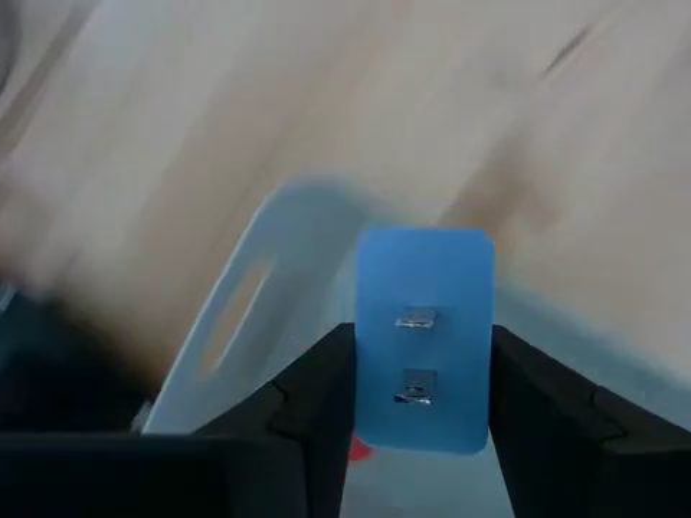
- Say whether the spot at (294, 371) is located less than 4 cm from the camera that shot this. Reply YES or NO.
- NO
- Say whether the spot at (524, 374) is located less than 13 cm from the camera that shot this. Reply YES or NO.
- YES
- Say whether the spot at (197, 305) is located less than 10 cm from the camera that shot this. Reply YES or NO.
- NO
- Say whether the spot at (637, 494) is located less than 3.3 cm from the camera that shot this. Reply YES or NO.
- NO
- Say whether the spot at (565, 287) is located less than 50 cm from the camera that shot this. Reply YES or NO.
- YES
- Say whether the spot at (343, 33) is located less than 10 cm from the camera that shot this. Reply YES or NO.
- NO
